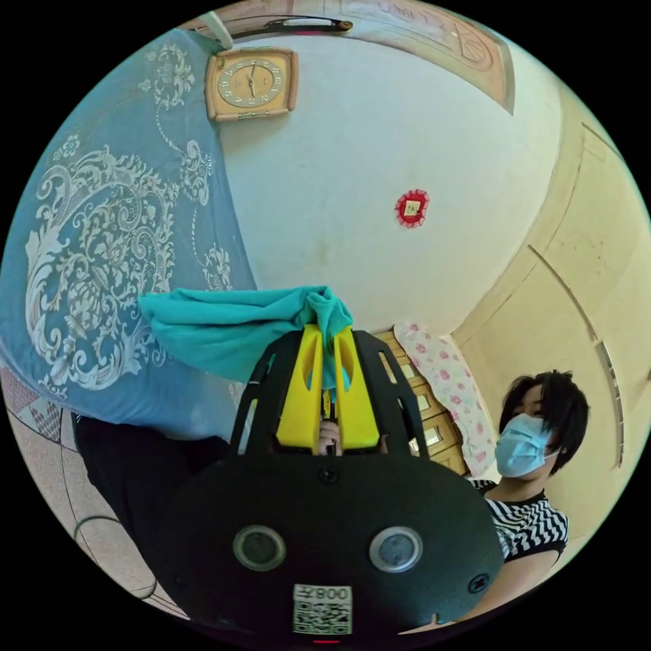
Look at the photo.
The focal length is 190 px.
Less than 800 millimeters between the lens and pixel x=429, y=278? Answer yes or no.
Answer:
No.
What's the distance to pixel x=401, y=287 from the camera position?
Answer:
Approximately 1787 millimeters.
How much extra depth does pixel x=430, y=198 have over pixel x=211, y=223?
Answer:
Roughly 431 millimeters.
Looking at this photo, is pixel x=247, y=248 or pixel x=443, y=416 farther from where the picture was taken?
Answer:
The farther one is pixel x=443, y=416.
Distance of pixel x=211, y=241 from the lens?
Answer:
Close to 616 millimeters.
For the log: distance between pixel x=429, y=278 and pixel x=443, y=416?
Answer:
Straight line: 1542 millimeters.
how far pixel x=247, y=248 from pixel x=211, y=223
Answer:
~532 millimeters
